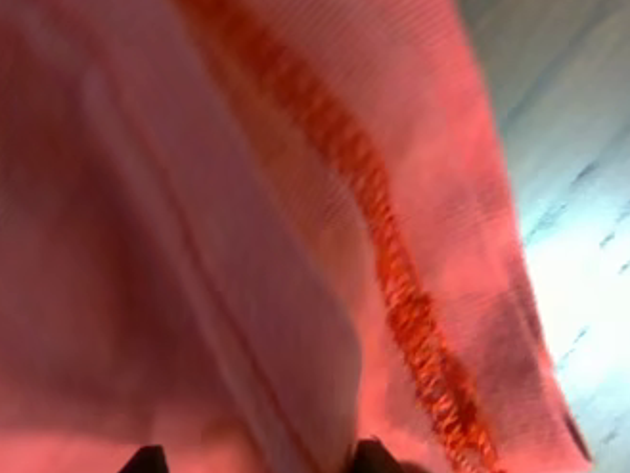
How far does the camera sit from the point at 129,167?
0.290ft

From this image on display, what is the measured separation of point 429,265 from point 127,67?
0.052m

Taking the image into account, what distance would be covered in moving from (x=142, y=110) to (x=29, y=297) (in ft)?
0.122

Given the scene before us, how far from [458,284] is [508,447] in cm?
3.2

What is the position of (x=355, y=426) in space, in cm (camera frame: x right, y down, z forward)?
(0.6, 3.0, 9.7)

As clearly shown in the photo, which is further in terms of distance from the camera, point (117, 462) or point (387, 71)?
point (117, 462)

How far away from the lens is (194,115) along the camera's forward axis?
0.088 m

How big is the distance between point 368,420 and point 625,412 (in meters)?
0.042

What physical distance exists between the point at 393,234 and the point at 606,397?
0.046 metres

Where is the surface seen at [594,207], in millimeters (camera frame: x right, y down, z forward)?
(40, -4, 93)

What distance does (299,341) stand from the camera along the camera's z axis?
9.4 cm

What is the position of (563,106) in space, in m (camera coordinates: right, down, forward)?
(0.033, -0.017, 0.087)

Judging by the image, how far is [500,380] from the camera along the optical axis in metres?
0.101

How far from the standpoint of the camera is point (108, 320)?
9.7cm

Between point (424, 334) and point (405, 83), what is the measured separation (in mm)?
38

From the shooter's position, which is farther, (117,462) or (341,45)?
(117,462)

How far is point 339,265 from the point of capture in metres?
0.094

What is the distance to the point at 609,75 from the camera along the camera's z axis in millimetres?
86

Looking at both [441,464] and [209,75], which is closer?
[209,75]

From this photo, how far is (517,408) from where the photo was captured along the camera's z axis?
0.103 metres

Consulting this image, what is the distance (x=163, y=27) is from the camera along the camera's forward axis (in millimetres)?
84
